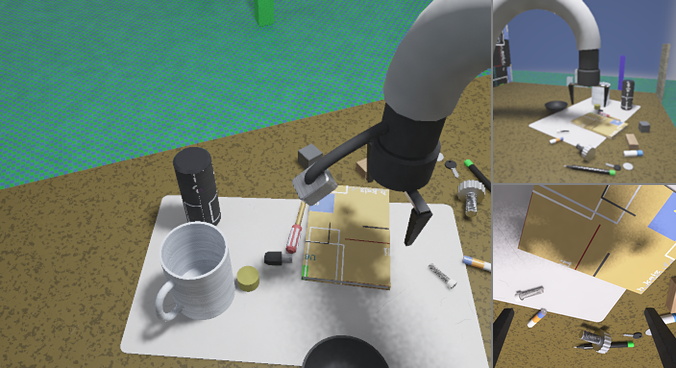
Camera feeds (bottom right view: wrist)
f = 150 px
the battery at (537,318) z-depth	24.4 cm.
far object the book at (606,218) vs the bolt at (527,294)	The bolt.
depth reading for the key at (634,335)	30.2 cm.
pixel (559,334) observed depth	29.7 cm.
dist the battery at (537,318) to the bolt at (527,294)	5.2 cm.
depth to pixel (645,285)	20.9 cm.
